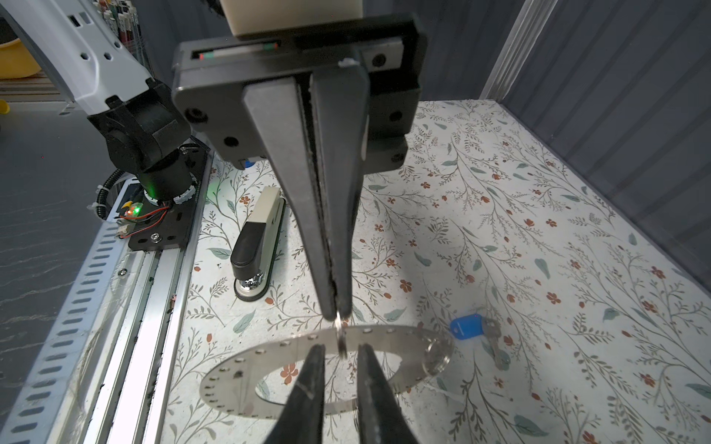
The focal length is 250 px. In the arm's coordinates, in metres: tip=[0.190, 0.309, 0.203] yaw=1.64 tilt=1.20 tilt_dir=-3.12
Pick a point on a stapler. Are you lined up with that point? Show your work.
Stapler: pixel (255, 245)
Going straight down, the gripper lands at: (339, 358)
Offset right in the image ≈ -0.082 m
Offset up in the image ≈ 0.140 m
Image right, in the arm's axes = (cos(yaw), sin(yaw)) = (cos(1.64), sin(1.64)) = (-0.069, 0.998)
Image up, in the arm's axes = (-sin(yaw), cos(yaw)) = (-0.998, -0.069)
Move = offset right × image right + offset up × image up = -0.082 × (-0.069, 0.998) + 0.140 × (-0.998, -0.069) = (-0.134, -0.091) m
Goal = tip + move = (0.190, 0.309) + (-0.134, -0.091) = (0.056, 0.218) m
Length of the move = √((-0.134)² + (-0.091)²) = 0.162 m
Lined up (within 0.02 m)? 0.162 ≥ 0.02, so no
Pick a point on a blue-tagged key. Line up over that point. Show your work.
Blue-tagged key: pixel (465, 327)
Going straight down, the gripper lands at: (339, 358)
Offset right in the image ≈ 0.170 m
Offset up in the image ≈ 0.076 m
Image right, in the arm's axes = (cos(yaw), sin(yaw)) = (cos(1.64), sin(1.64)) = (-0.069, 0.998)
Image up, in the arm's axes = (-sin(yaw), cos(yaw)) = (-0.998, -0.069)
Move = offset right × image right + offset up × image up = 0.170 × (-0.069, 0.998) + 0.076 × (-0.998, -0.069) = (-0.088, 0.164) m
Goal = tip + move = (0.190, 0.309) + (-0.088, 0.164) = (0.102, 0.473) m
Length of the move = √((-0.088)² + 0.164²) = 0.186 m
Lined up to begin with (within 0.02 m)? 0.186 ≥ 0.02, so no
